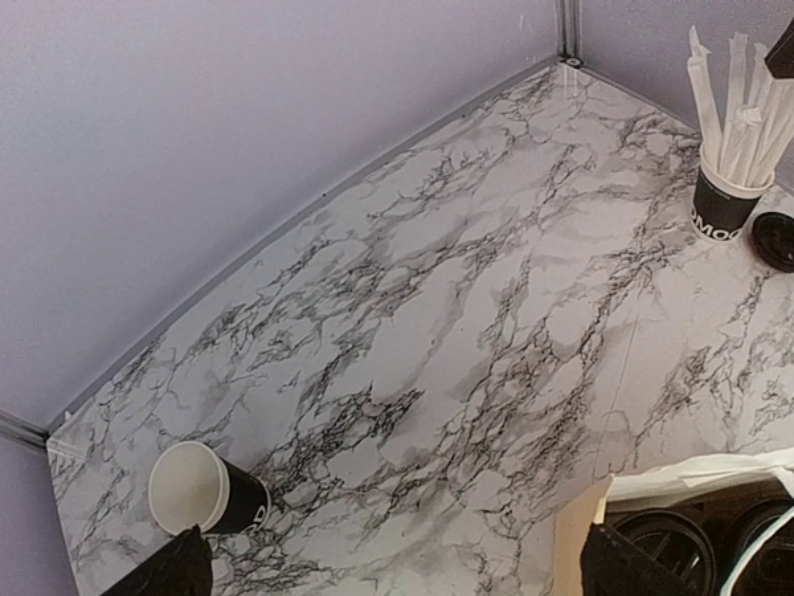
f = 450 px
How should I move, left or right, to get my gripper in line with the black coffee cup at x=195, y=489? left
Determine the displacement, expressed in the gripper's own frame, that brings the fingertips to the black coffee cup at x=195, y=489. 17.6 cm to the left, 19.2 cm down, 20.0 cm forward
